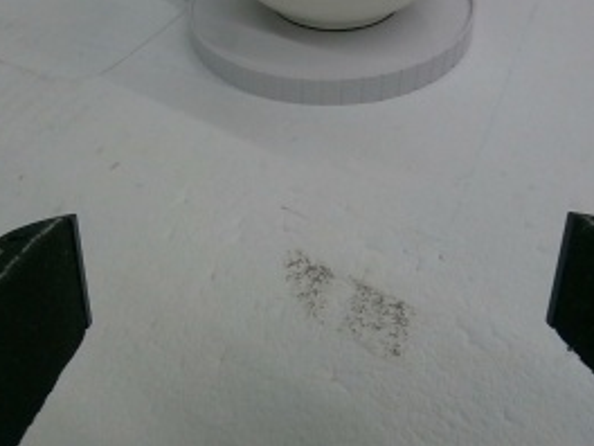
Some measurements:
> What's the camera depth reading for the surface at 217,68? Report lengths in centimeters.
26.6 cm
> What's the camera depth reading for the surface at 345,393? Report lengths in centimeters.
15.8 cm
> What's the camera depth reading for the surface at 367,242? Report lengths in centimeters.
19.7 cm
